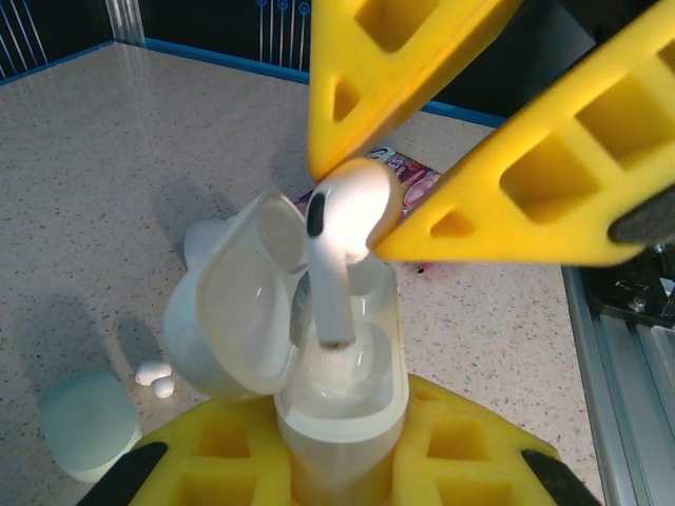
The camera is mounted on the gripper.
> Work out how far the white charging case at (x=343, y=406) is from the camera's viewpoint. (in cm) Digits only.
6.1
> Let me know the depth of the spot at (x=349, y=170). (in cm) Digits only.
6.6
> Guess how far the spot at (x=7, y=361) is from the lens. (in cm) Digits only.
25.8
> The spot at (x=263, y=207) nearer to the lens than the spot at (x=317, y=288)? (yes/no)
no
